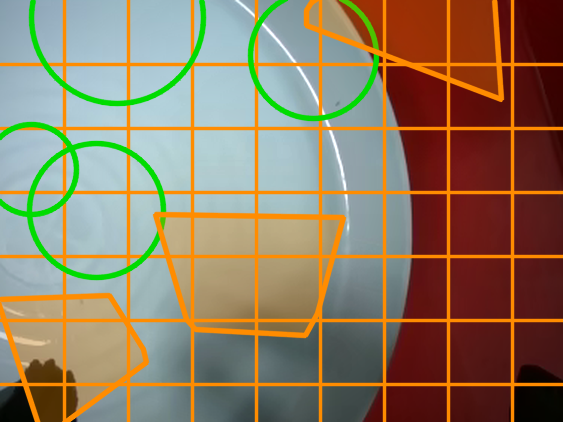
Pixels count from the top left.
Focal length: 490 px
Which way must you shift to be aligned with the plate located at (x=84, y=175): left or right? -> left
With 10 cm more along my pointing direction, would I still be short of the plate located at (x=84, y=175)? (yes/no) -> no
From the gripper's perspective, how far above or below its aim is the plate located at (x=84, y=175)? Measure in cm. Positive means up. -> 2.6
